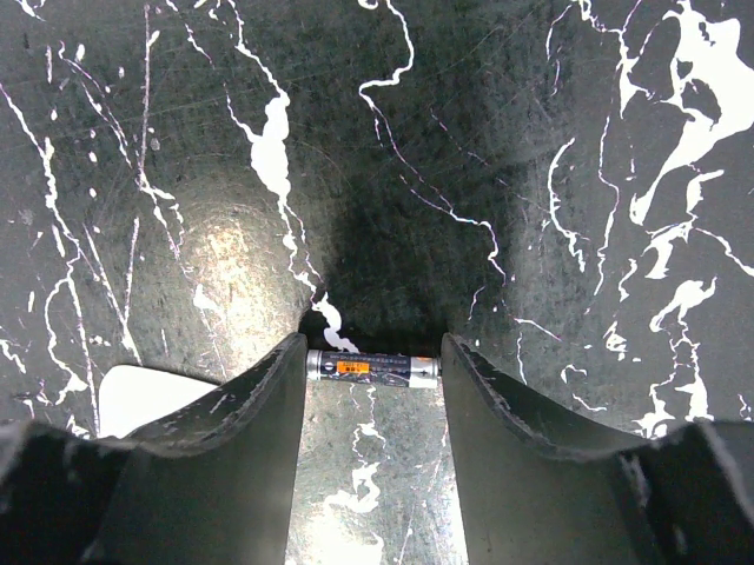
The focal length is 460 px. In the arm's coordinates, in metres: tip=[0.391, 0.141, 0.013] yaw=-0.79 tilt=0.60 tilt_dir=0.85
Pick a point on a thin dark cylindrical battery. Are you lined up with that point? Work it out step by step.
Thin dark cylindrical battery: pixel (372, 367)
Where the gripper would land, going straight down: (376, 347)
Offset right in the picture ≈ -0.001 m
Offset up in the picture ≈ -0.006 m
Picture right, in the arm's axes = (cos(yaw), sin(yaw)) = (cos(-0.79), sin(-0.79)) = (0.704, -0.710)
Picture up, in the arm's axes = (-sin(yaw), cos(yaw)) = (0.710, 0.704)
Move = offset right × picture right + offset up × picture up = -0.001 × (0.704, -0.710) + (-0.006) × (0.710, 0.704) = (-0.005, -0.004) m
Goal = tip + move = (0.391, 0.141) + (-0.005, -0.004) = (0.386, 0.137) m
Length of the move = √((-0.005)² + (-0.004)²) = 0.006 m
Lined up (within 0.02 m)? 0.006 < 0.02, so yes
